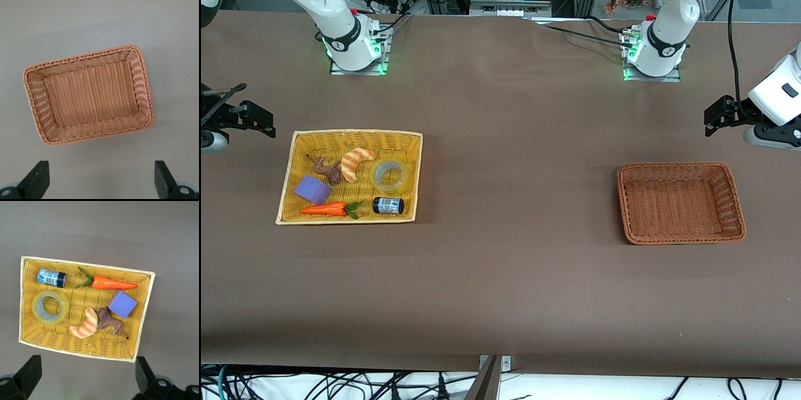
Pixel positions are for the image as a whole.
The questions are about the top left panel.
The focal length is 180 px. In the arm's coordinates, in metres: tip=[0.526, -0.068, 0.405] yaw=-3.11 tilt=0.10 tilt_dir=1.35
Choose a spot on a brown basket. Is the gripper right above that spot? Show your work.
Brown basket: pixel (86, 58)
Where the gripper would land: (113, 93)
Offset right in the image ≈ -0.068 m
Offset up in the image ≈ 0.105 m
Image right, in the arm's axes = (cos(yaw), sin(yaw)) = (cos(-3.11), sin(-3.11)) = (-1.000, -0.032)
Image up, in the arm's axes = (-sin(yaw), cos(yaw)) = (0.032, -1.000)
Move = offset right × image right + offset up × image up = -0.068 × (-1.000, -0.032) + 0.105 × (0.032, -1.000) = (0.071, -0.103) m
New position = tip + move = (0.526, -0.068) + (0.071, -0.103) = (0.597, -0.171) m
Length of the move = √(0.071² + (-0.103)²) = 0.125 m
Lined up (within 0.02 m)? 0.125 ≥ 0.02, so no
